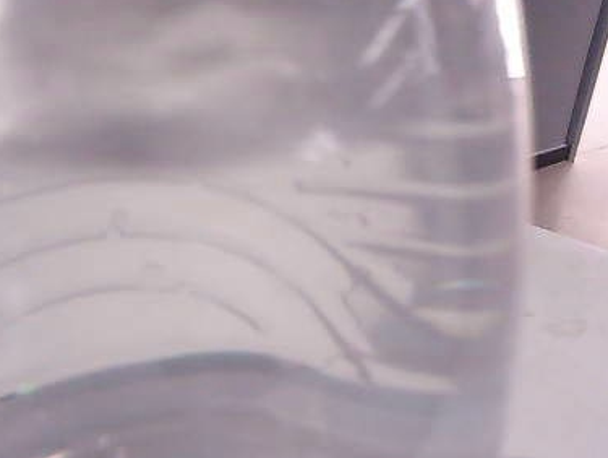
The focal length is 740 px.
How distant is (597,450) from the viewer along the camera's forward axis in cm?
26.2

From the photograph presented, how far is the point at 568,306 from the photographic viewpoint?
33.7cm

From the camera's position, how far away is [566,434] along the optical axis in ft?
0.878

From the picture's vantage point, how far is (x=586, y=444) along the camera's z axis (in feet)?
0.868

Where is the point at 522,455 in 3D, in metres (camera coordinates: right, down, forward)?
(0.075, 0.077, 0.258)

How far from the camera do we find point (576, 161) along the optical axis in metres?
2.332

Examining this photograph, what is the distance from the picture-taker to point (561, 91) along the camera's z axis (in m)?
2.058

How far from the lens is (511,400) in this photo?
11.06 inches

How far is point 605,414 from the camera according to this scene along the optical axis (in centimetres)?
27.8

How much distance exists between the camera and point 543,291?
34.4 centimetres
